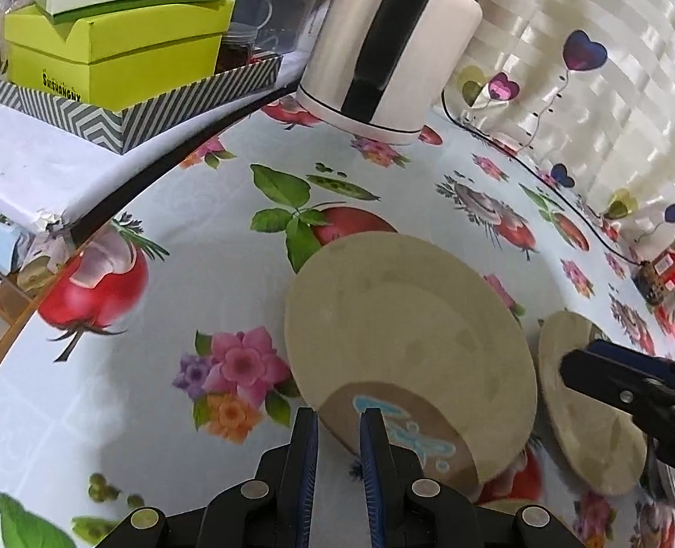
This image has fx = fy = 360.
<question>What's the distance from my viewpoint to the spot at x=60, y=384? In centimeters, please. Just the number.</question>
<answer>11.9</answer>
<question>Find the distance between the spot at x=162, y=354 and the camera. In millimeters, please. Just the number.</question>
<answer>146</answer>
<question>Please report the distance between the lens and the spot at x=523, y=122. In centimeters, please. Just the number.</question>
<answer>46.2</answer>
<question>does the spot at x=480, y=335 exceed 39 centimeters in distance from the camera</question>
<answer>No.</answer>
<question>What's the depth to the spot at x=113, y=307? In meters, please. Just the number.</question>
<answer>0.151</answer>
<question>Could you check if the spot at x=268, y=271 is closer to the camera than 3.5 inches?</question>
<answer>No.</answer>
